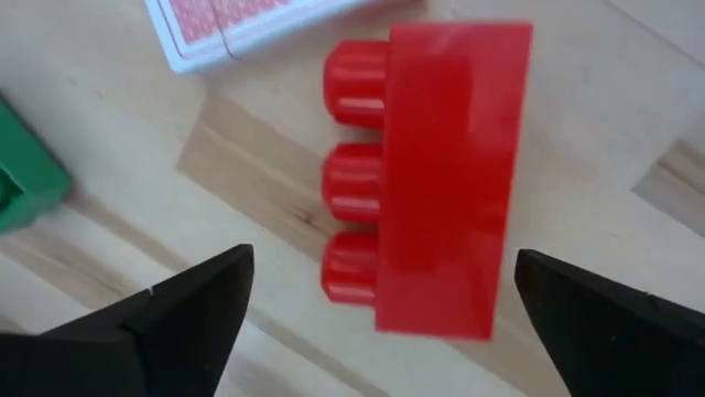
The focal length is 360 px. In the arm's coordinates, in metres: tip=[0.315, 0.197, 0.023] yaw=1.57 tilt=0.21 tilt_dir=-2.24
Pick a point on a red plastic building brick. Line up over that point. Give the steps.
Red plastic building brick: pixel (430, 84)
Where the gripper would land: (388, 257)
Error right in the picture ≈ 0.010 m
Error up in the picture ≈ 0.051 m
Picture right, in the arm's axes = (cos(yaw), sin(yaw)) = (cos(1.57), sin(1.57)) = (0.001, 1.000)
Picture up, in the arm's axes = (-sin(yaw), cos(yaw)) = (-1.000, 0.001)
Move = error right * picture right + error up * picture up = 0.010 * (0.001, 1.000) + 0.051 * (-1.000, 0.001) = (-0.051, 0.010) m
New position = tip + move = (0.315, 0.197) + (-0.051, 0.010) = (0.264, 0.207) m
Distance to move = sqrt((-0.051)^2 + 0.010^2) = 0.052 m
Lined up already (within 0.02 m)? 0.052 >= 0.02, so no
